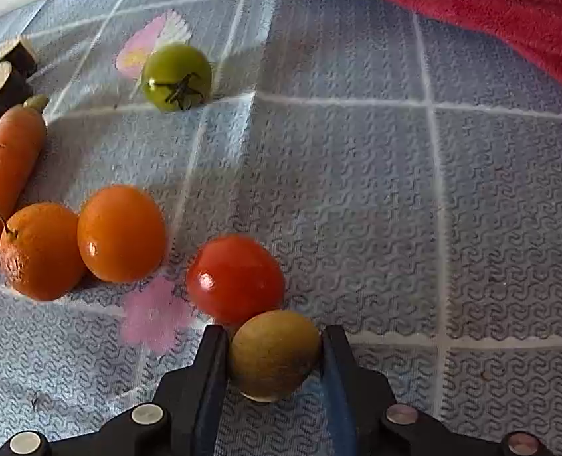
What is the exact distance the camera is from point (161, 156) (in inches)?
7.00

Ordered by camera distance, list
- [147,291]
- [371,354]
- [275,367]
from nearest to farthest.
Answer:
[275,367] → [371,354] → [147,291]

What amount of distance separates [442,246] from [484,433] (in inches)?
2.65

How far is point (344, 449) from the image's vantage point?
0.08 m

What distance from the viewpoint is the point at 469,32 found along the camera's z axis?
0.19 metres

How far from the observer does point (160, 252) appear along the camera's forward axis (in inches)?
5.44

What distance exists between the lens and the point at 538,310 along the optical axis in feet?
0.40

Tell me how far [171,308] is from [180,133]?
83mm

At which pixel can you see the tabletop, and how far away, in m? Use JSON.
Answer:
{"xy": [515, 196], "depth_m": 0.143}

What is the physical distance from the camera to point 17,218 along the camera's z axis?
13.5 cm

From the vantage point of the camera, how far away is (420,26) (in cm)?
19.5

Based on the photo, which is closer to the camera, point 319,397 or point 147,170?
point 319,397

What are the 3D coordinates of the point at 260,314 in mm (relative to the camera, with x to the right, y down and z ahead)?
(-6, 26, 118)

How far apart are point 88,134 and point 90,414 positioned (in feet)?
0.46

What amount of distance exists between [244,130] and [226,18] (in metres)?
0.10

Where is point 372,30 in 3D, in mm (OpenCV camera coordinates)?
(50, -107, 198)

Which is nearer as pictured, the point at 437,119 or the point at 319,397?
the point at 319,397

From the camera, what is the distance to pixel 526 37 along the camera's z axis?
15.5 cm
